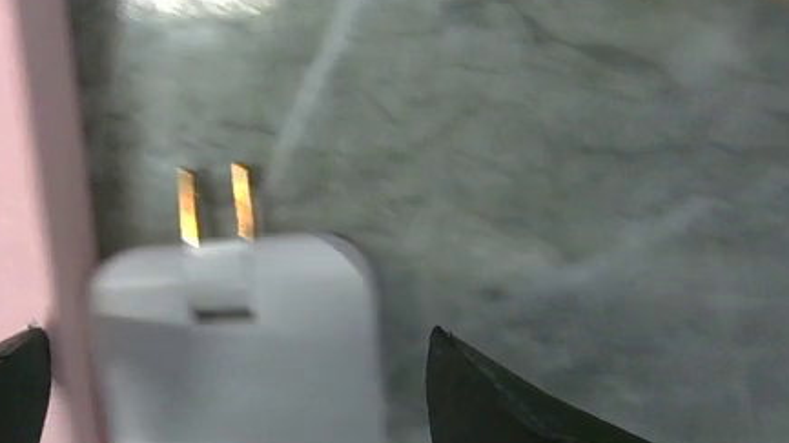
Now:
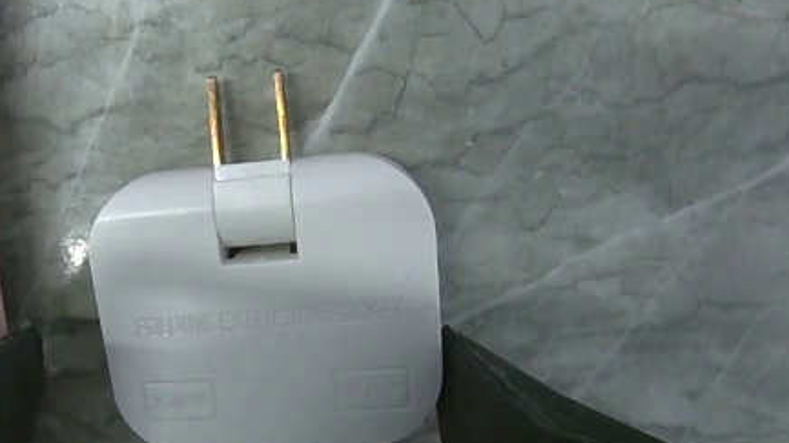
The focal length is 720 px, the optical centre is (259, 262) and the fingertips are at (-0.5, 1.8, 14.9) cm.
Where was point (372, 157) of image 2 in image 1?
[315, 238]
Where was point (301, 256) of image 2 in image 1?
[260, 322]
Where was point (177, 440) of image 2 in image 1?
out of view
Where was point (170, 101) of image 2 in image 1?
[134, 181]
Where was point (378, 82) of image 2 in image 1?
[306, 161]
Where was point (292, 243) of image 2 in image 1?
[252, 311]
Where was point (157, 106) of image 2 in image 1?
[122, 185]
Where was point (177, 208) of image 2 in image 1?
[154, 279]
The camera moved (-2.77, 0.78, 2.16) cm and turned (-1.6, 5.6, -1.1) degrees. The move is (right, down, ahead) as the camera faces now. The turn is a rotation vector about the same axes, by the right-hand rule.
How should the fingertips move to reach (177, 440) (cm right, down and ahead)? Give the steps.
Same point in image 1: out of view, so can't triangulate
Depth by eye ~ 14.2 cm
Right of the camera = (x - centre x) * depth / focal length = (177 - 259) * 14.2 / 720 = -1.6 cm
Down from the camera = (y - centre y) * depth / focal length = (440 - 262) * 14.2 / 720 = 3.5 cm
Offset = (right, down, depth) - fingertips = (-1.6, 3.5, 14.2) - (-0.5, 1.8, 14.9) = (-1.1, 1.7, -0.7) cm
If I closed now, would that point be between the fingertips? yes
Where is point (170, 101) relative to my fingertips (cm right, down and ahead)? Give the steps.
Same point in image 1: (134, 181)
Lens distortion: small
Corrected for the turn = (134, 181) rotated by (1.6, -5.6, 1.1) degrees = (61, 155)
Parallax in x = 61 - 170 = -109 px
Pixels from centre = 61 - 259 = -198 px
Depth = (focal length * move right - pixels from centre * move ahead) / parallax = (720 * (-2.77) - (-198) * 2.16) / (-109) = (-1994.4 - (-427.68)) / (-109) = -1566.72 / (-109) = 14.4 cm
Right of the camera = (x - centre x) * depth / focal length = (170 - 259) * 14.4 / 720 = -1.8 cm
Down from the camera = (y - centre y) * depth / focal length = (101 - 262) * 14.4 / 720 = -3.2 cm
Offset = (right, down, depth) - fingertips = (-1.8, -3.2, 14.4) - (-0.5, 1.8, 14.9) = (-1.3, -5.0, -0.5) cm
If I closed now, would that point be between the fingertips? no
